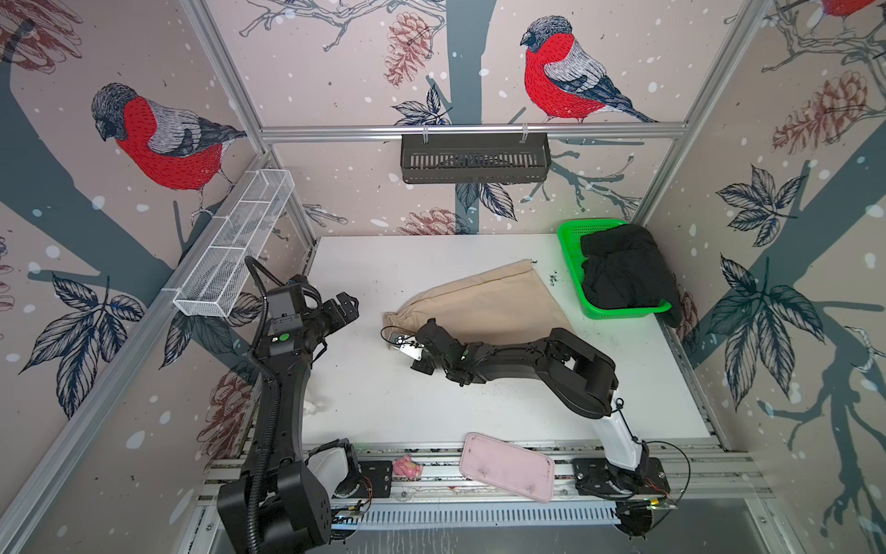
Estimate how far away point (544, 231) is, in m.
1.253
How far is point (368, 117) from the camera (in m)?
0.930
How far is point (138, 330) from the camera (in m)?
0.582
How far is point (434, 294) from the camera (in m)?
1.056
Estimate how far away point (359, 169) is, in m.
1.061
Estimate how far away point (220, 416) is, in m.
0.803
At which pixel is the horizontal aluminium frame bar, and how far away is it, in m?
(415, 132), 0.919 m
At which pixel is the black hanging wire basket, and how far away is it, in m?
(440, 158), 0.953 m
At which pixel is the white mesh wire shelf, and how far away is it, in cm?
(213, 286), 71.1 cm
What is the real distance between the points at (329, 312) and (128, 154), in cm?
44.6
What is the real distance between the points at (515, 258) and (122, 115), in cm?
101.4
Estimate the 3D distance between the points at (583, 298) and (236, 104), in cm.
105.5
